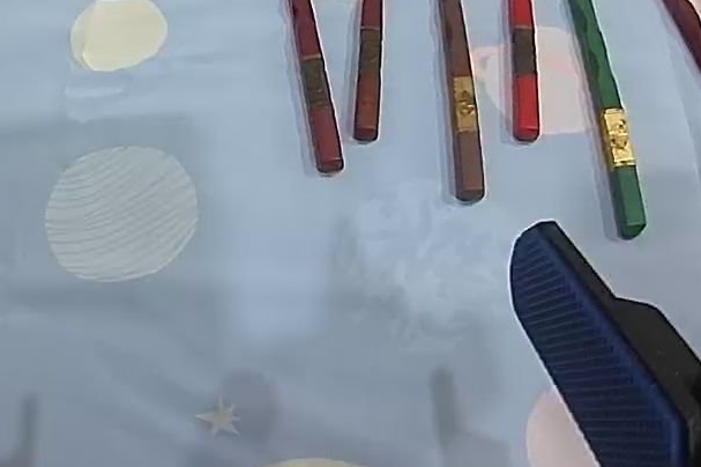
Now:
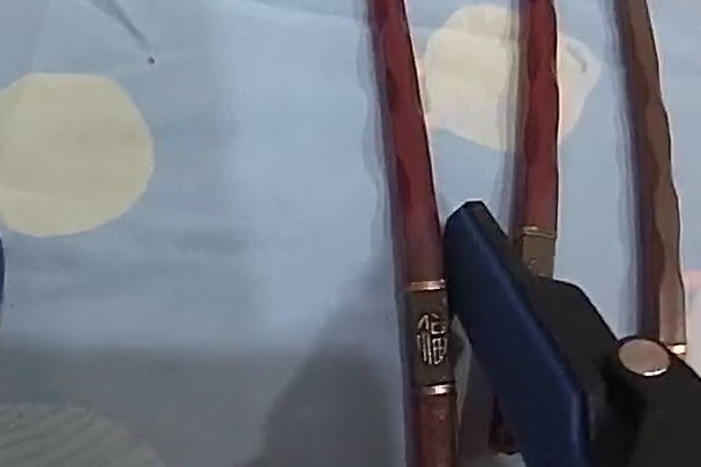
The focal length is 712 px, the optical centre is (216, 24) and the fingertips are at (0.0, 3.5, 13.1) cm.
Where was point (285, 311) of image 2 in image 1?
[240, 85]
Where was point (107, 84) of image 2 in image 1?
out of view
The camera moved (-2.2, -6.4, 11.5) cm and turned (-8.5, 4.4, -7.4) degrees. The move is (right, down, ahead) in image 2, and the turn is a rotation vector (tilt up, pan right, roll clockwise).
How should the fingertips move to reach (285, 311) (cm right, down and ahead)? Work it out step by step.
In image 1: (240, 85)
Lens distortion: large, but it has little effect on this depth
With the camera's turn undone = (240, 85) rotated by (8.5, -4.4, 7.4) degrees = (184, -22)
Disparity in y = -22 - 311 = -333 px
Pixels from centre = -22 - 24 = -46 px
Depth = (focal length * move down - pixels from centre * move ahead) / disparity = (712 * (-6.4) - (-46) * 11.5) / (-333) = (-4556.8 - (-529)) / (-333) = -4027.8 / (-333) = 12.1 cm
Right of the camera ~ 1.2 cm
Down from the camera ~ 5.2 cm
Offset = (right, down, depth) - fingertips = (1.2, 5.2, 12.1) - (0.0, 3.5, 13.1) = (1.2, 1.7, -1.0) cm
Between the fingers? maybe
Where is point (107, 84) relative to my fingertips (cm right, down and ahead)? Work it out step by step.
In image 1: out of view, so can't triangulate
Depth ~ 13.8 cm
Right of the camera = (x - centre x) * depth / focal length = (107 - 216) * 13.8 / 712 = -2.1 cm
Down from the camera = (y - centre y) * depth / focal length = (84 - 24) * 13.8 / 712 = 1.2 cm
Offset = (right, down, depth) - fingertips = (-2.1, 1.2, 13.8) - (0.0, 3.5, 13.1) = (-2.1, -2.3, 0.7) cm
Between the fingers? no
